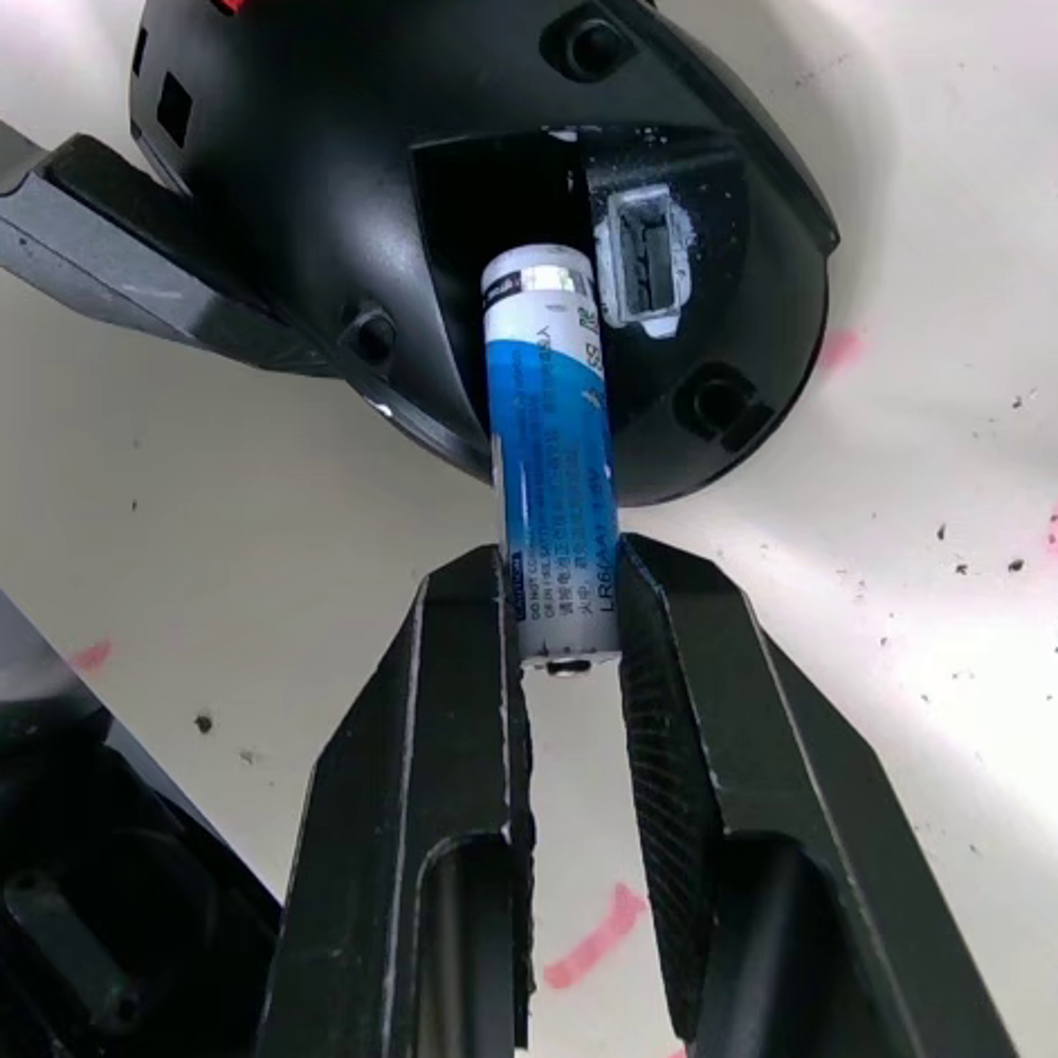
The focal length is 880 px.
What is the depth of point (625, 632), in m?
0.09
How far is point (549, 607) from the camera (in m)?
0.09
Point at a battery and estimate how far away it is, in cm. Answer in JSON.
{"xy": [540, 295], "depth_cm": 9.6}
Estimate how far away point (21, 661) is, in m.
0.31
